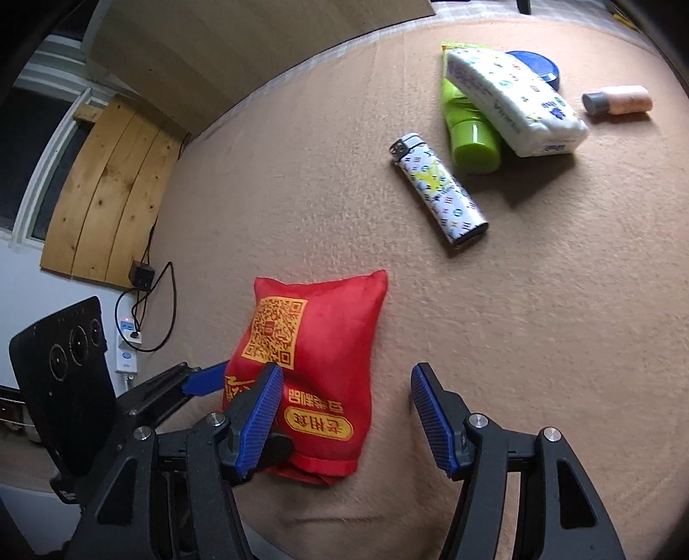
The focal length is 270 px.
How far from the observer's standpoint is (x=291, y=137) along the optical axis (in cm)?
21.9

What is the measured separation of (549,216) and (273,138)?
0.254 metres

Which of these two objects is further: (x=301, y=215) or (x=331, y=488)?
(x=301, y=215)

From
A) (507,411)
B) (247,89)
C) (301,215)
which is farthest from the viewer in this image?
(247,89)

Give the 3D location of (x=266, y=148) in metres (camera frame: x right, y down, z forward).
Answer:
(-0.082, -0.151, 0.233)

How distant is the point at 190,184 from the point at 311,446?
0.386 metres

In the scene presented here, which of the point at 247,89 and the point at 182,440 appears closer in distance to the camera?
the point at 182,440

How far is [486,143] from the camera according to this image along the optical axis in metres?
0.112

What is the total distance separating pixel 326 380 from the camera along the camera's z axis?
0.121m

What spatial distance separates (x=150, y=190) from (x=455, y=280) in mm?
662

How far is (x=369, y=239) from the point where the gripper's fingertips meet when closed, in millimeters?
79

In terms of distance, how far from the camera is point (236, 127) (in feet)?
0.930

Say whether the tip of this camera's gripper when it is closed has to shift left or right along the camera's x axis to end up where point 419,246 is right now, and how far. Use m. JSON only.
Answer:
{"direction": "right", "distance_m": 0.040}

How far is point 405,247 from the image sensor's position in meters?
0.148

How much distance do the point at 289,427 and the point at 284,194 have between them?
175mm

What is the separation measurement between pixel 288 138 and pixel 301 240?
0.120 m

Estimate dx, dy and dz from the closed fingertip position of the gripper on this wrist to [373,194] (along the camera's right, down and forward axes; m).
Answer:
(0.016, -0.103, 0.035)

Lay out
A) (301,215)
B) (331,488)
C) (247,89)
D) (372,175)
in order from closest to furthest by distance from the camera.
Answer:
(331,488), (372,175), (301,215), (247,89)

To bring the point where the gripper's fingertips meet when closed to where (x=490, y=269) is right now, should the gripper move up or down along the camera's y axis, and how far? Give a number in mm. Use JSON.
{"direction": "up", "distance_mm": 50}

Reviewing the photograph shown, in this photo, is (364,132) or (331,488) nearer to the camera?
(331,488)

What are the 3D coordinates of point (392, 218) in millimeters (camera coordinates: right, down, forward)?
(27, -47, 155)

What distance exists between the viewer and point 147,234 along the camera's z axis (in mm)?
469

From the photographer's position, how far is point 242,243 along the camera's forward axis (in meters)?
0.222

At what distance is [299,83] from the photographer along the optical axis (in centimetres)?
23.9

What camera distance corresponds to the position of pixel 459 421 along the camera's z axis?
75 millimetres

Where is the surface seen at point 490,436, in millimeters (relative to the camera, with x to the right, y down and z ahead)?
(44, 43, 64)

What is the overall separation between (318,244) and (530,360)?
0.148 meters
